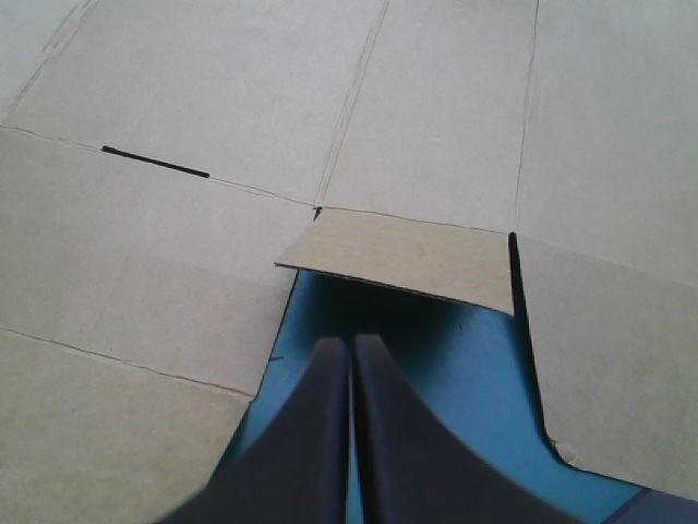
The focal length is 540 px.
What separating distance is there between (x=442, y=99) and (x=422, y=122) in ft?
0.07

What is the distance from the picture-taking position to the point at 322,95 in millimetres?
315

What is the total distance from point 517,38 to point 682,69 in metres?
0.11

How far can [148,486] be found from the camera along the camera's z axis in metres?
0.21

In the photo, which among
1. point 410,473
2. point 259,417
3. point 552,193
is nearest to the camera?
point 410,473

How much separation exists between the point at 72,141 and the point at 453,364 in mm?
221

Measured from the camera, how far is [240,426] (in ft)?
0.75

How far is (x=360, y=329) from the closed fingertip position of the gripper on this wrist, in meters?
0.13

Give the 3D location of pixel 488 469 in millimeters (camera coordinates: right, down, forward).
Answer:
(18, 30, 69)

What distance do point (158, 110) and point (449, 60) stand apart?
0.586 feet

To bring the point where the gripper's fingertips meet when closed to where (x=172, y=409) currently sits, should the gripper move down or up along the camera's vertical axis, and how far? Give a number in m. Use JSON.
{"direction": "down", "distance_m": 0.042}

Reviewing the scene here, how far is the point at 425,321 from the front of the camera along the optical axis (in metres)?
0.26

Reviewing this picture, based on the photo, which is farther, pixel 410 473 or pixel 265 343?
pixel 265 343

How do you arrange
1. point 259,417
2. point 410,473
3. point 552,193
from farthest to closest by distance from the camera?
point 552,193 → point 259,417 → point 410,473

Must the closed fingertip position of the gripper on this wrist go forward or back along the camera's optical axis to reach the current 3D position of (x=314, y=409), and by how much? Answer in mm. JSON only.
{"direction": "back", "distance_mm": 34}

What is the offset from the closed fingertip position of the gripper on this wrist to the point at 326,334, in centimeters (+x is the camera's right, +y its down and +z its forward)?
(-1.0, 1.5, 13.0)

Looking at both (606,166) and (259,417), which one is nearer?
(259,417)

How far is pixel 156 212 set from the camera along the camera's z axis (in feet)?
0.89

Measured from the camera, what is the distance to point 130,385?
0.23 metres

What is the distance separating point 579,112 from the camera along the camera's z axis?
332mm

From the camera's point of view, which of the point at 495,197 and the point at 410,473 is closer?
the point at 410,473

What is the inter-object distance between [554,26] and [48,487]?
38.2cm

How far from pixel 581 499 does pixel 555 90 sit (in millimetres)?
232

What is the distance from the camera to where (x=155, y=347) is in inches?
9.44

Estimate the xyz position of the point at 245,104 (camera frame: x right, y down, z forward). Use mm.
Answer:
(-56, -74, 306)

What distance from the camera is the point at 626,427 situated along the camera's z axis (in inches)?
9.65

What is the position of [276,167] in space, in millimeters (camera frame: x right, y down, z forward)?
(-37, -36, 290)
